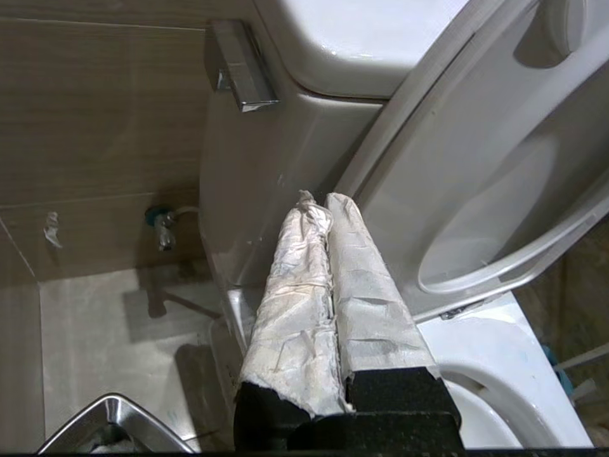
what depth is the spot at (176, 287) at
Give it in mm. Leave out the unit. Answer: 925
Is the spot at (105, 111) nearer than 1000 millimetres to the camera or not? Answer: Yep
Find the depth of the spot at (30, 305). Give it in mm. Leave out the unit. Answer: 745
So which is further, the spot at (143, 198) or the spot at (316, 165)? Answer: spot at (143, 198)
Does the gap between the lens and the spot at (188, 200) exceed 2000 millimetres? Answer: Nope
If I'm looking through this camera, how far away is the spot at (97, 69), in mm? Leave out the unit. Answer: 474
